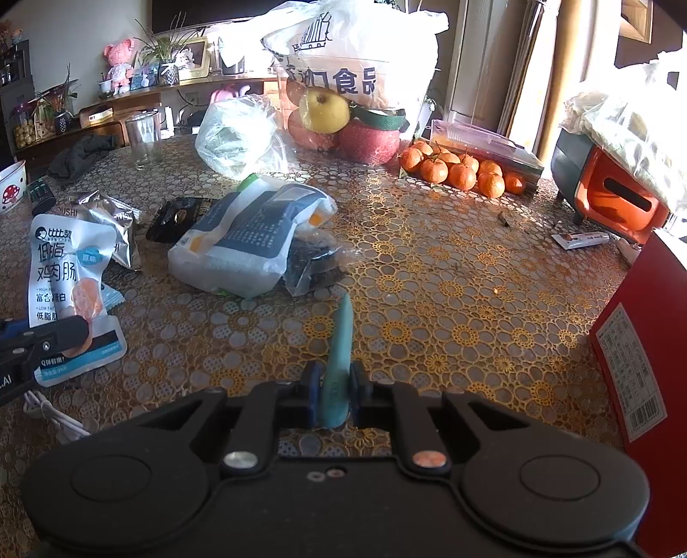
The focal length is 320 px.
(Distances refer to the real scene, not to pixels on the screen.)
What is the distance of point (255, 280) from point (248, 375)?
0.055 metres

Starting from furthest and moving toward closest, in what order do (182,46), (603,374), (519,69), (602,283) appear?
(182,46) → (519,69) → (602,283) → (603,374)

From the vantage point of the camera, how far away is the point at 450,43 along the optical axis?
44.86 inches

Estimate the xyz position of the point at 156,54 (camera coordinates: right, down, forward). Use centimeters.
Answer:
(-103.3, -135.7, 121.2)

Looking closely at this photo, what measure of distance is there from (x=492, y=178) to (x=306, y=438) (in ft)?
1.200

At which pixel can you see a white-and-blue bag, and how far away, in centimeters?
[249, 241], 18.2 centimeters

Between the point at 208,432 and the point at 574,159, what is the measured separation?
0.488 m

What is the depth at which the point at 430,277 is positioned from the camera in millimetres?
242

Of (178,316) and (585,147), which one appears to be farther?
(585,147)

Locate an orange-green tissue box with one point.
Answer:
[610, 189]

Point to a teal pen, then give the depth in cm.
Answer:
[341,344], 14.5 cm

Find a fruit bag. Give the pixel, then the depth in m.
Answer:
(357, 65), 0.281 m

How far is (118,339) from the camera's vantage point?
17.0 centimetres

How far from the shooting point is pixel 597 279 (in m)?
0.268

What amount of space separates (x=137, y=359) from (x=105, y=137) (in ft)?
1.688

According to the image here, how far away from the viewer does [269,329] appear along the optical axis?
0.638 feet

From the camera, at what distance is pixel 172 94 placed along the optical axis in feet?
4.532

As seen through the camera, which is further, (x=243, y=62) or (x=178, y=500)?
(x=243, y=62)

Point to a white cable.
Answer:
(52, 416)

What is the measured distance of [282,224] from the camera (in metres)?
0.188

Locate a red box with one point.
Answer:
[636, 356]

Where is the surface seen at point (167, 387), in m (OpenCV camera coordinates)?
(-0.096, 0.053, 0.157)

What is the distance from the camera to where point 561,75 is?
87.5 centimetres
